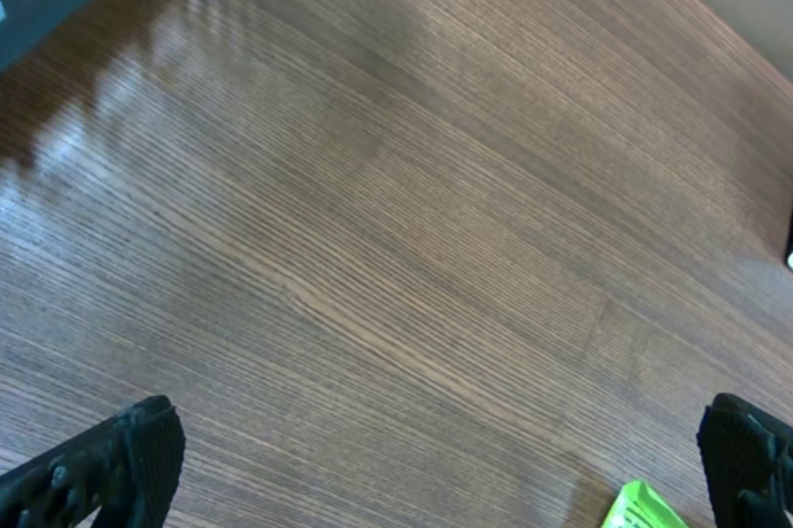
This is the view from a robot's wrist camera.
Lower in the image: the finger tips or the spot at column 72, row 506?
the spot at column 72, row 506
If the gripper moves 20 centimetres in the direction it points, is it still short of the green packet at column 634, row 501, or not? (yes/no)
no
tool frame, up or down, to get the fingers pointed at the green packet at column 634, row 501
down
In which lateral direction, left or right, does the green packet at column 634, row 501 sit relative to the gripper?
right
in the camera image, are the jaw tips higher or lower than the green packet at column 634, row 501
higher
